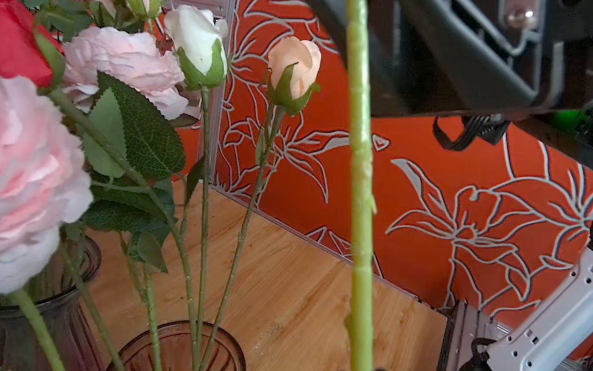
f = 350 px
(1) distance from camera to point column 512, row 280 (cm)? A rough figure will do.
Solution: Approximately 67 centimetres.
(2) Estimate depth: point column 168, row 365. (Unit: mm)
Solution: Point column 168, row 365 sits about 312 millimetres away.
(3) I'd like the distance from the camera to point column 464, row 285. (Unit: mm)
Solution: 732 millimetres, roughly.
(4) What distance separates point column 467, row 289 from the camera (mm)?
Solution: Somewhere near 731 millimetres.
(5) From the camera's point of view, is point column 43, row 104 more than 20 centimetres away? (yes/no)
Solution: No
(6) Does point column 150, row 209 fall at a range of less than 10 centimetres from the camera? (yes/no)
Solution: No
